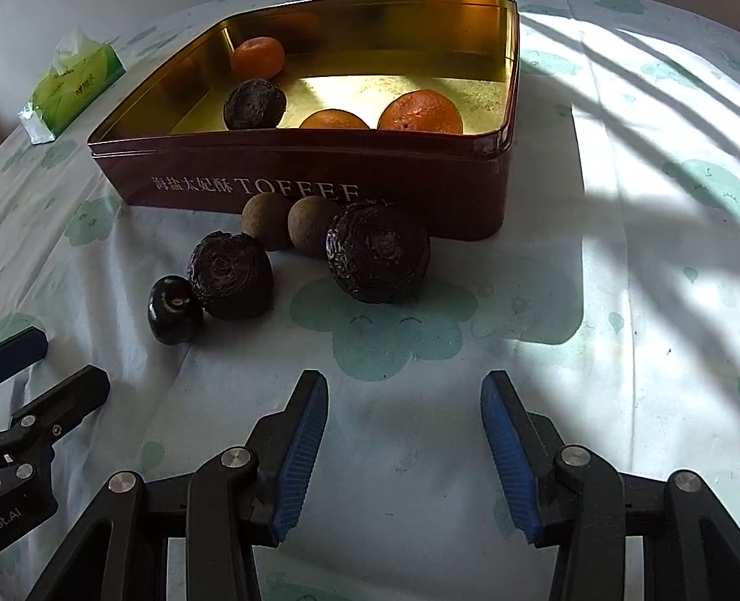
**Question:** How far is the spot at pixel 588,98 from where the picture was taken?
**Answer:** approximately 19.8 centimetres

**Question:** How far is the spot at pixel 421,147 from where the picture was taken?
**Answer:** approximately 12.5 centimetres

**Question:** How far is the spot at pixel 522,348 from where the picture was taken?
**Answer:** approximately 13.0 centimetres

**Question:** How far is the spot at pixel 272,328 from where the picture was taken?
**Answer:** approximately 15.2 centimetres

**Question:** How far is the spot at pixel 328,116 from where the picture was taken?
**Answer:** approximately 16.5 centimetres

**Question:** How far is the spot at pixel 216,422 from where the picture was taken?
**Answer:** approximately 13.5 centimetres

